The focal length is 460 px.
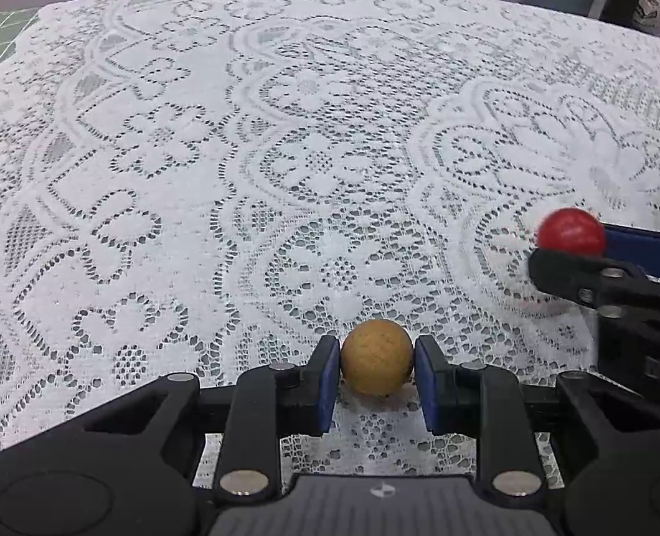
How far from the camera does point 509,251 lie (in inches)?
8.61

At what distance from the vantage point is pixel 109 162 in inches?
9.41

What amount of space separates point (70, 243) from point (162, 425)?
0.534 feet

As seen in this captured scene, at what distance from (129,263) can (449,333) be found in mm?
145

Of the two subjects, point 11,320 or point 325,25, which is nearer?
point 11,320

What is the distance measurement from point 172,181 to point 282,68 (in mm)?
128

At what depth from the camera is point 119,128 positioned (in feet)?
0.845

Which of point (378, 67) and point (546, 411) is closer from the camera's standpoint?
point (546, 411)

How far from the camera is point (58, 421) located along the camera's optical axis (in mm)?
154

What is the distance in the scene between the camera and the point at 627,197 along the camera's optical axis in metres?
0.250

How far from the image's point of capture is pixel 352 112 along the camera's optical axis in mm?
278

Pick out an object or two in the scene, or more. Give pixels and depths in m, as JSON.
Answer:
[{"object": "small tan round fruit", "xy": [377, 365], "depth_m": 0.146}]

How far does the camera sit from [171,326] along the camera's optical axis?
183 mm

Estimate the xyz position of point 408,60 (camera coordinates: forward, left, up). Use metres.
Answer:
(0.325, -0.057, 0.158)

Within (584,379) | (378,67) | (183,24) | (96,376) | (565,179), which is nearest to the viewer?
(584,379)

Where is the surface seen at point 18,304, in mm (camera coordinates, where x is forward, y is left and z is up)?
(182, 146, -19)

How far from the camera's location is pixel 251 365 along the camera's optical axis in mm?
176

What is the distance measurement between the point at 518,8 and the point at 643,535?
0.540m
